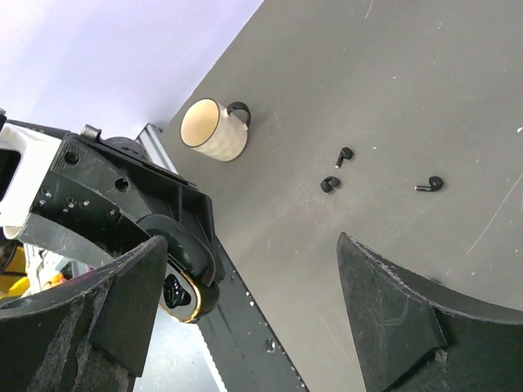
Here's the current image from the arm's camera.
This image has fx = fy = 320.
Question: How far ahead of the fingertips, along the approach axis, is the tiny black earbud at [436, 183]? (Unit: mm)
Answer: ~180 mm

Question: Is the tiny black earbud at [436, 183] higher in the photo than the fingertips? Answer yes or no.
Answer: Yes

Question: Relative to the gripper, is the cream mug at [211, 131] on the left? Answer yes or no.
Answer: Yes

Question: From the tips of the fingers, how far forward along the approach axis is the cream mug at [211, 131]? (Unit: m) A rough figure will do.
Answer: ~0.34 m

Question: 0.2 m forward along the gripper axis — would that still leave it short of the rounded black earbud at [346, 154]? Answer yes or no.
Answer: Yes

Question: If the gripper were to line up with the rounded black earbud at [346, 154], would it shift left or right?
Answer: Right

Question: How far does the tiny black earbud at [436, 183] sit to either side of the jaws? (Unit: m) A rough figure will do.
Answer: Right: 0.22 m

